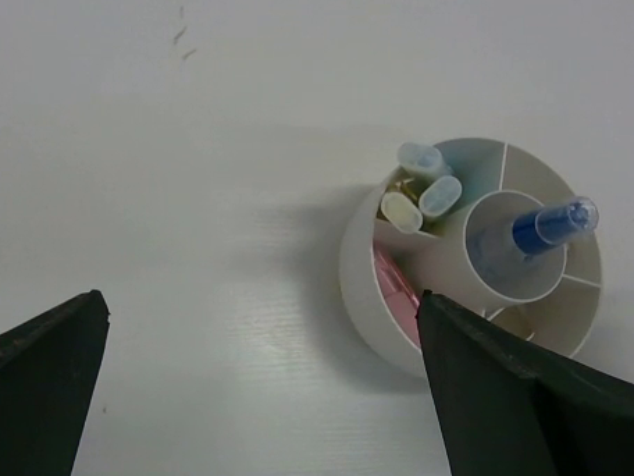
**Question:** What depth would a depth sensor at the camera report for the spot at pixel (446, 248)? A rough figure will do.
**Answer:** 0.30 m.

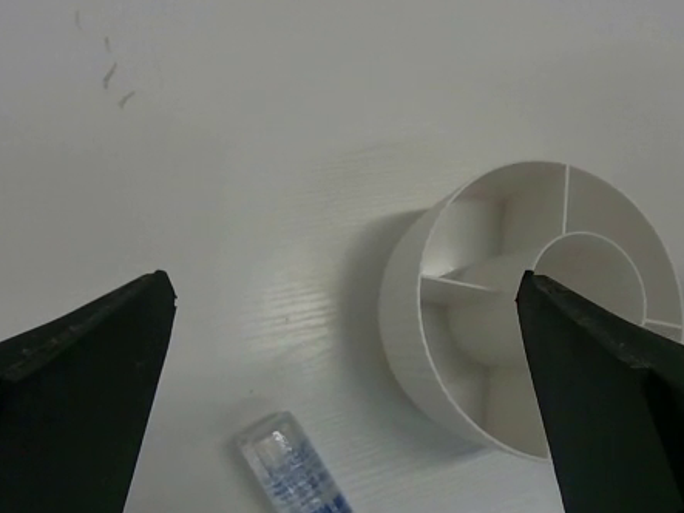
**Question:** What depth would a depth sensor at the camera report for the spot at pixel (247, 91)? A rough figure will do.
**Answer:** 0.37 m.

